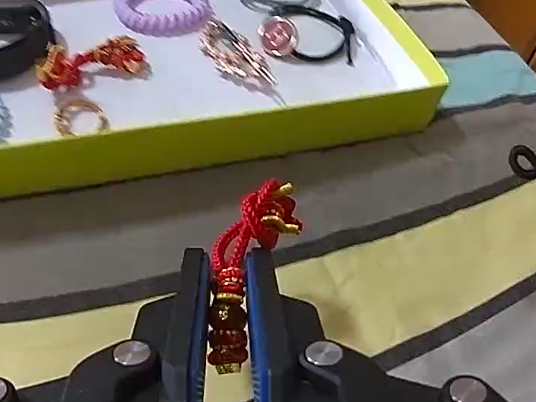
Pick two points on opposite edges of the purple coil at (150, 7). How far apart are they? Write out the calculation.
True span ≈ 5.5 cm
Opposite edges: (114, 7), (210, 7)
Span in pixels = 210 - 114 = 96 px
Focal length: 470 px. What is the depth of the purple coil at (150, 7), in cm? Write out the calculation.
Depth = focal length · true span / span in pixels = 470 · 5.5 / 96 = 26.9 cm
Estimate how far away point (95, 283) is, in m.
0.155
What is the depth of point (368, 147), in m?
0.214
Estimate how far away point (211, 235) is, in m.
0.174
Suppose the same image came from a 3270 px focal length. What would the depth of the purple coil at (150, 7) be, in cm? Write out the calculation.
Depth = focal length · true span / span in pixels = 3270 · 5.5 / 96 = 187.3 cm
